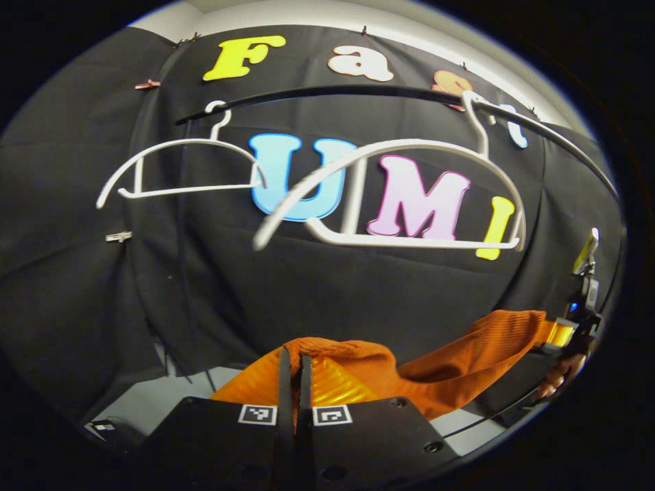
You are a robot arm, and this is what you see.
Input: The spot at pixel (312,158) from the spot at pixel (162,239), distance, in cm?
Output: 66.5 centimeters
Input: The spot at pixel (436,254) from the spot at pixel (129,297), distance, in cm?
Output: 125.3 centimeters
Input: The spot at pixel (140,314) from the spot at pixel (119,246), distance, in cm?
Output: 38.2 centimeters
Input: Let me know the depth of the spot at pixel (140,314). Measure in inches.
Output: Maybe 26.5 inches.
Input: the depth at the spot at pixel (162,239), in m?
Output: Depth: 0.676 meters.
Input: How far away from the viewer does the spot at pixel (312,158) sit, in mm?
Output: It's 637 millimeters away.
